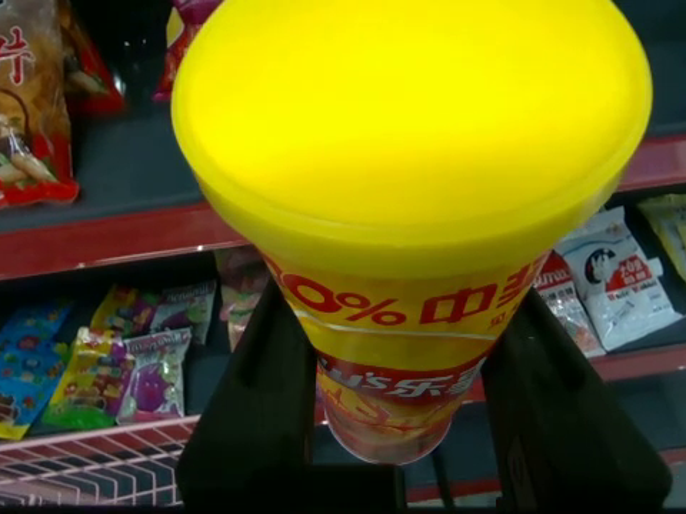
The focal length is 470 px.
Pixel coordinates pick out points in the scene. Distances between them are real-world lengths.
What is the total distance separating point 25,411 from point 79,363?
0.323 feet

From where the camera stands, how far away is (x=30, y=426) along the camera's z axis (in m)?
0.713

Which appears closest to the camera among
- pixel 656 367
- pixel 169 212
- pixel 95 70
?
pixel 169 212

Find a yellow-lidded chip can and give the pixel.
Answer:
[410, 129]

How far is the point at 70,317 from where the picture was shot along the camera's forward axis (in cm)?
82.7

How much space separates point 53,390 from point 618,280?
0.904 metres

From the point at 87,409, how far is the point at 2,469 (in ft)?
0.618

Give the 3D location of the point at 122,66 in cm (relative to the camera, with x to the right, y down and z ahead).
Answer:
(-25.3, -21.8, 54.3)

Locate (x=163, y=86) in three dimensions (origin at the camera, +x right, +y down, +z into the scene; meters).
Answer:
(-0.189, -0.180, 0.499)

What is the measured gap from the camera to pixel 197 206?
0.379m

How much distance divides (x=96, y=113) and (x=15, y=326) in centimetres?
51.0

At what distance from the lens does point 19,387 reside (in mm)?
741

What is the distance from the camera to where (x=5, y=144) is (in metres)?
0.392

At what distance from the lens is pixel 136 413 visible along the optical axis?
0.688m

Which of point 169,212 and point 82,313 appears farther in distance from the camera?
point 82,313

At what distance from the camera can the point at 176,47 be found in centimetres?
47.3

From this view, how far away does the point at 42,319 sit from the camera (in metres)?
0.826

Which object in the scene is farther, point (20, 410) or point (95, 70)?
point (20, 410)
